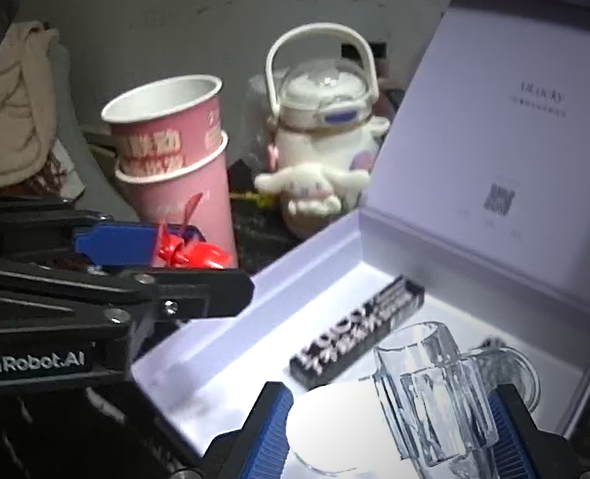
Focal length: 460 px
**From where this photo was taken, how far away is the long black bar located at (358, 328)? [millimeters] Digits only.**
313

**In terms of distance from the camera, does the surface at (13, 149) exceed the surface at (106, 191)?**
No.

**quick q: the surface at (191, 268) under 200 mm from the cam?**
Yes.

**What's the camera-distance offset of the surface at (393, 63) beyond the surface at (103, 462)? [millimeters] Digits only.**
296

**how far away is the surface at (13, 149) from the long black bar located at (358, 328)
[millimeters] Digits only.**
852

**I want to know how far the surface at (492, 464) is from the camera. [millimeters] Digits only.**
103

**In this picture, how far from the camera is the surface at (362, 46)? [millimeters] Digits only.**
374

